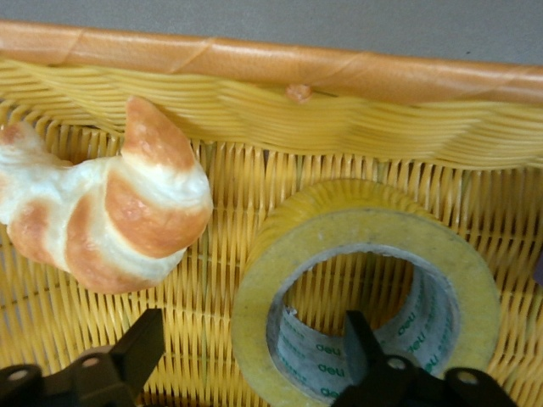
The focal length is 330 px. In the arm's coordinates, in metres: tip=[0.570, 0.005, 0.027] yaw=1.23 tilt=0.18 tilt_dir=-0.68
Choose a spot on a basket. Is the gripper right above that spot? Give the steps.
Basket: at (280, 119)
Going straight down, the gripper lands at: (253, 331)
Offset right in the image ≈ 0.016 m
Offset up in the image ≈ 0.102 m
Image right, in the arm's axes = (cos(yaw), sin(yaw)) = (cos(1.23), sin(1.23)) = (0.334, 0.942)
Image up, in the arm's axes = (-sin(yaw), cos(yaw)) = (-0.942, 0.334)
Move = offset right × image right + offset up × image up = 0.016 × (0.334, 0.942) + 0.102 × (-0.942, 0.334) = (-0.091, 0.049) m
Target = tip + move = (0.570, 0.005) + (-0.091, 0.049) = (0.479, 0.054) m
Length of the move = √((-0.091)² + 0.049²) = 0.103 m
Lined up (within 0.02 m)? 0.103 ≥ 0.02, so no
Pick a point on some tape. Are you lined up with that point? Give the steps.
Tape: at (445, 326)
Going straight down, the gripper lands at: (253, 331)
Offset right in the image ≈ 0.088 m
Offset up in the image ≈ 0.012 m
Image right, in the arm's axes = (cos(yaw), sin(yaw)) = (cos(1.23), sin(1.23)) = (0.334, 0.942)
Image up, in the arm's axes = (-sin(yaw), cos(yaw)) = (-0.942, 0.334)
Move = offset right × image right + offset up × image up = 0.088 × (0.334, 0.942) + 0.012 × (-0.942, 0.334) = (0.018, 0.087) m
Target = tip + move = (0.570, 0.005) + (0.018, 0.087) = (0.588, 0.092) m
Length of the move = √(0.018² + 0.087²) = 0.089 m
Lined up (within 0.02 m)? 0.089 ≥ 0.02, so no
